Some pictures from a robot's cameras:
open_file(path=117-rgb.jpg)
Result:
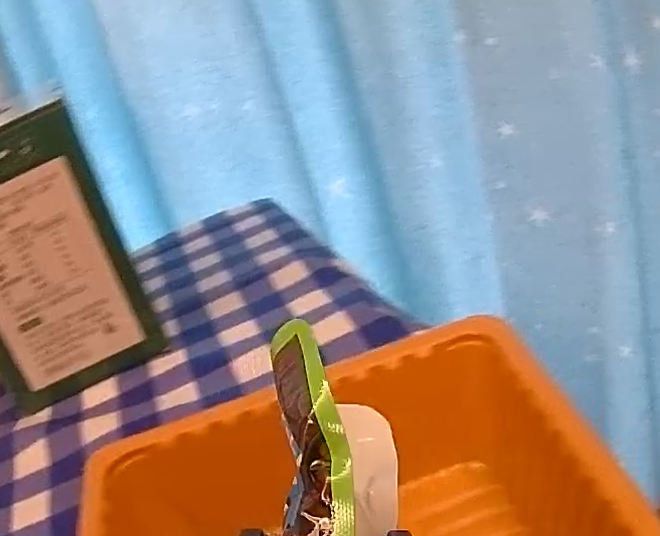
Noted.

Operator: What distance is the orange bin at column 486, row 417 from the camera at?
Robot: roughly 14.1 in
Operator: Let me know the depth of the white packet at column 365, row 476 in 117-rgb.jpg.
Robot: roughly 5.6 in
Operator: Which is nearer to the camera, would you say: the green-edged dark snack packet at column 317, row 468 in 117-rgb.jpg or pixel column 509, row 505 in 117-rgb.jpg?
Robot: the green-edged dark snack packet at column 317, row 468 in 117-rgb.jpg
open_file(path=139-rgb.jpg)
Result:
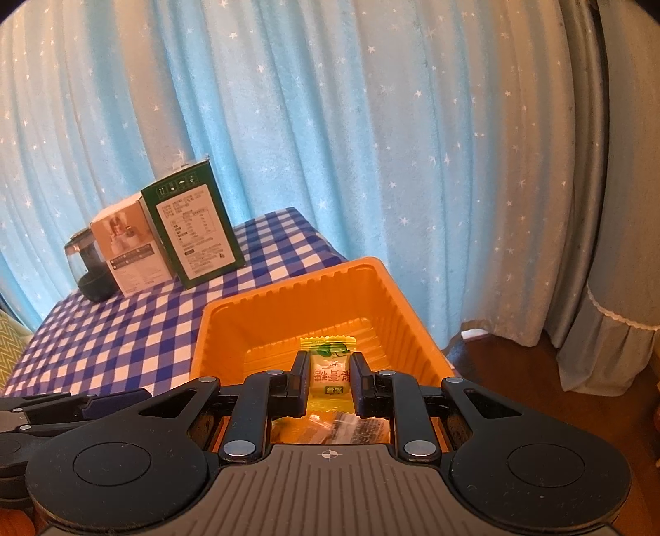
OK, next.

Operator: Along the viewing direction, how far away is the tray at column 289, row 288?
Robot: roughly 14.1 in
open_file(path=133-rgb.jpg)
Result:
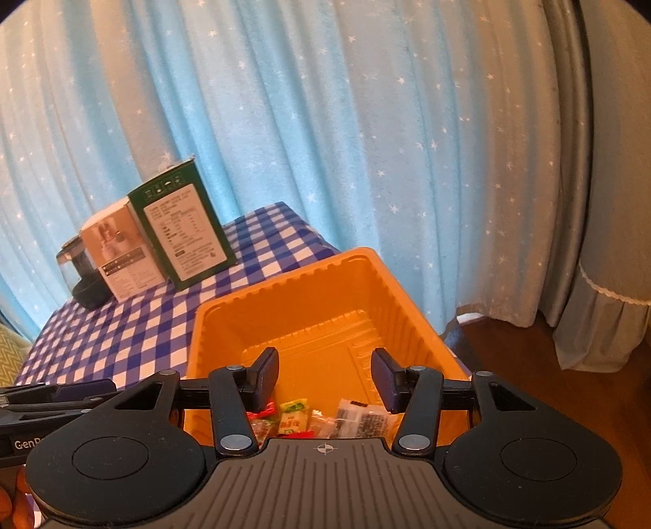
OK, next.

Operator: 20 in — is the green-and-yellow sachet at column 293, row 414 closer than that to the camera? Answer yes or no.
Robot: yes
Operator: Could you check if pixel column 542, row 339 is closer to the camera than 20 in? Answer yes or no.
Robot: no
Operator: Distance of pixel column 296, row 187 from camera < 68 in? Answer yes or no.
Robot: yes
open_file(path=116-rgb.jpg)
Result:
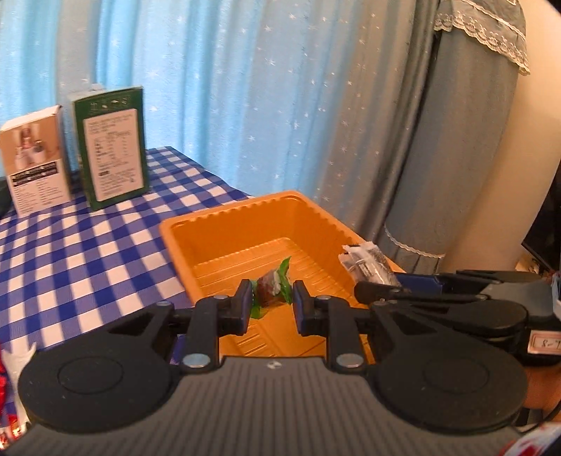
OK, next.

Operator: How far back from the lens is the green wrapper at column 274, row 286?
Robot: roughly 5.6 in
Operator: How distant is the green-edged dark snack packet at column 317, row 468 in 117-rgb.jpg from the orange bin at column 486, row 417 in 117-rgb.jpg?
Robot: roughly 9.1 in
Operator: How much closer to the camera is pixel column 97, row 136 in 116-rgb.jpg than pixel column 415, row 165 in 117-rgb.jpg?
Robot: 20.4 in
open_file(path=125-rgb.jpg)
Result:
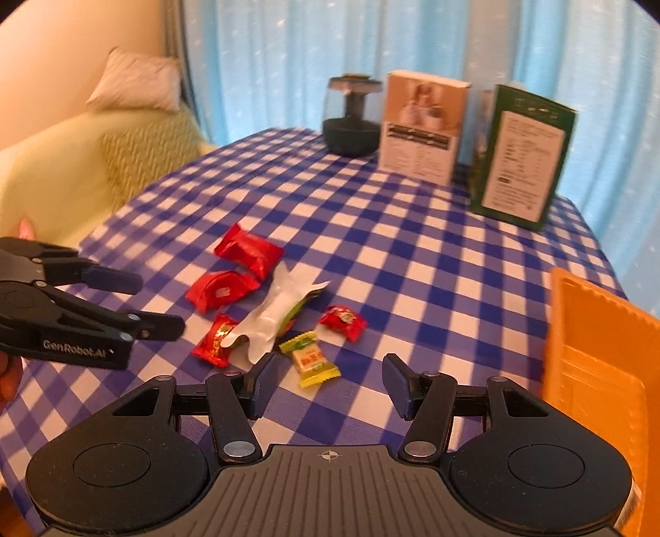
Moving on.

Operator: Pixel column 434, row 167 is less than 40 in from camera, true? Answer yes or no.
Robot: yes
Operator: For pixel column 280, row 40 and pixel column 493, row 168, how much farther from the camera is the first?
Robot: roughly 16.4 in
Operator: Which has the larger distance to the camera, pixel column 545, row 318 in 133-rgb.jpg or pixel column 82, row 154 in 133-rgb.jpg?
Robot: pixel column 545, row 318 in 133-rgb.jpg
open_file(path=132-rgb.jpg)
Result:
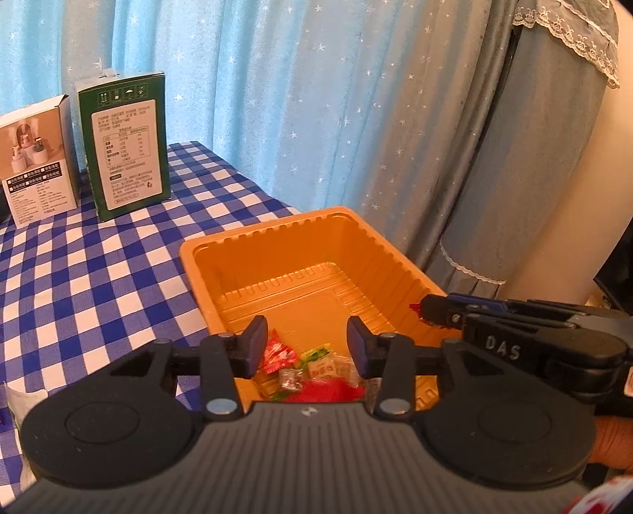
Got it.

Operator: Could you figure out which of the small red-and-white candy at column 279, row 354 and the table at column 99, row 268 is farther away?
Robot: the table
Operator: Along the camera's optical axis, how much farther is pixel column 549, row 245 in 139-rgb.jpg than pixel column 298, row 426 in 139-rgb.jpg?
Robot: roughly 23.2 in
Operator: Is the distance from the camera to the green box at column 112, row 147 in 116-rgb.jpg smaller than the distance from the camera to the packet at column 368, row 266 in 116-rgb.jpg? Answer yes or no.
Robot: no
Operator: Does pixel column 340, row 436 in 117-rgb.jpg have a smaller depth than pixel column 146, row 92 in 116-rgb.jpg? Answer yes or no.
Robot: yes
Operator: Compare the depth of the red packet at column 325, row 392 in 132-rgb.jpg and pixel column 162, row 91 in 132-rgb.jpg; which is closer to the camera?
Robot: the red packet at column 325, row 392 in 132-rgb.jpg
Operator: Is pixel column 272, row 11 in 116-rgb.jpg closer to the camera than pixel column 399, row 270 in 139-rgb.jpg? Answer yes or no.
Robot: yes
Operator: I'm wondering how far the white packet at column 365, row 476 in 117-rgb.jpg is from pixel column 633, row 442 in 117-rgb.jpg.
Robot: roughly 39.7 in
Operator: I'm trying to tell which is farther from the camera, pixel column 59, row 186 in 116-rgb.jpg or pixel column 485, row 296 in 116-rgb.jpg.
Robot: pixel column 59, row 186 in 116-rgb.jpg
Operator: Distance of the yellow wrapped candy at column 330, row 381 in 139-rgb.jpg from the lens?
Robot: roughly 5.1 in
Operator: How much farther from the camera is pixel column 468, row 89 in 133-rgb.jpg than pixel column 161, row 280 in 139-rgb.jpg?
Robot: 3.6 in
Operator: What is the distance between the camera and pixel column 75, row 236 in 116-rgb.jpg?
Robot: roughly 13.2 in
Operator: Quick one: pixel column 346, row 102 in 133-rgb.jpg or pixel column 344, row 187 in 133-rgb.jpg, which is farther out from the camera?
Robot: pixel column 344, row 187 in 133-rgb.jpg
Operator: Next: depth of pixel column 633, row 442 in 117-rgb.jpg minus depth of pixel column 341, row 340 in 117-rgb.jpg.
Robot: roughly 20.7 in
